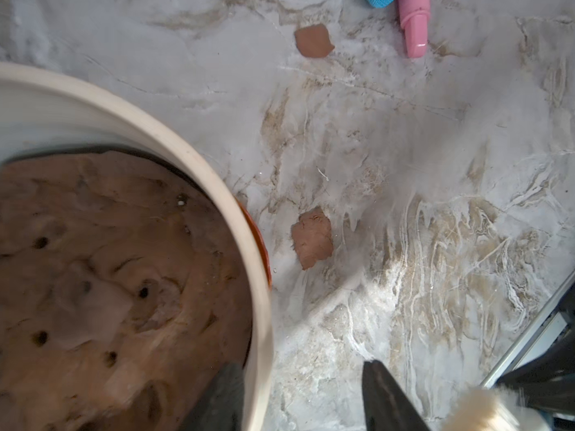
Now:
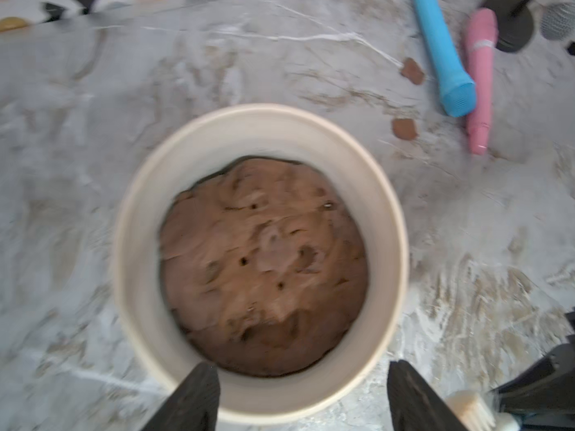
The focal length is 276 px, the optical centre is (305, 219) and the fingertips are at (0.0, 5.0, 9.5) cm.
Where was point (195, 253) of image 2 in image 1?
out of view
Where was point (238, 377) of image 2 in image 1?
out of view
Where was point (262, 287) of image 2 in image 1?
[79, 371]
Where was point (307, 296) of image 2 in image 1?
[160, 360]
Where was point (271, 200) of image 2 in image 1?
[70, 224]
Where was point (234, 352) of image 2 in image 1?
out of view
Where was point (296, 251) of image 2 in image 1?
[130, 296]
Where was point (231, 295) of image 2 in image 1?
[30, 398]
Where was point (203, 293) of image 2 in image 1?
out of view
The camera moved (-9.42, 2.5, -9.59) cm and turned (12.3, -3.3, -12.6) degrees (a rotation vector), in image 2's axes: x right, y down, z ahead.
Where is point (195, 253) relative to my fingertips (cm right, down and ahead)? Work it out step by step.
Same point in image 1: out of view, so can't triangulate
Depth ≈ 23.5 cm
Right of the camera ≈ -9.4 cm
Down from the camera ≈ 2.7 cm
From the fingertips = (right, down, depth) − fingertips = (-9.4, 2.7, 23.5) − (0.0, 5.0, 9.5) = (-9.4, -2.3, 14.0) cm
Between the fingers? no
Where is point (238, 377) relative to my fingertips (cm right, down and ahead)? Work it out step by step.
Same point in image 1: out of view, so can't triangulate
Depth ≈ 22.0 cm
Right of the camera ≈ -5.4 cm
Down from the camera ≈ 11.8 cm
From the fingertips = (right, down, depth) − fingertips = (-5.4, 11.8, 22.0) − (0.0, 5.0, 9.5) = (-5.4, 6.8, 12.5) cm
Between the fingers? no
